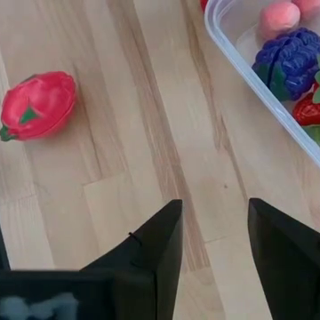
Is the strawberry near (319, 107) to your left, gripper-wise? no
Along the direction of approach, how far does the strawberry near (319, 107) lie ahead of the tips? about 0.116 m
